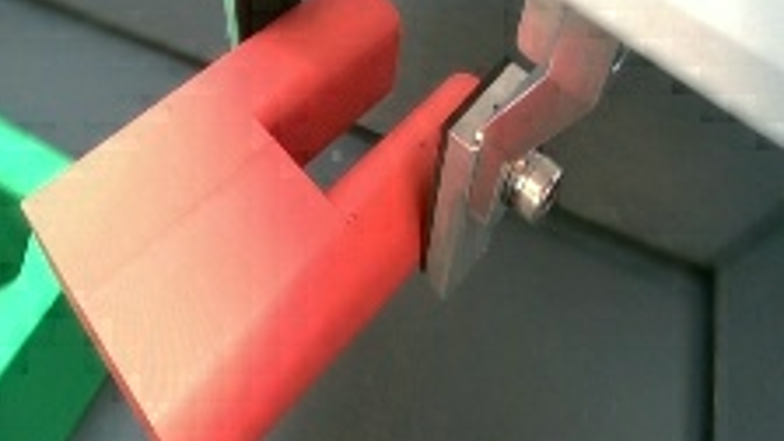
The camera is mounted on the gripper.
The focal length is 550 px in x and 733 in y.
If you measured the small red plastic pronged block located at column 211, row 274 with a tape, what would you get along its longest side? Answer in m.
0.10 m
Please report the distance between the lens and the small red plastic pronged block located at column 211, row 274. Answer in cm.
12 cm
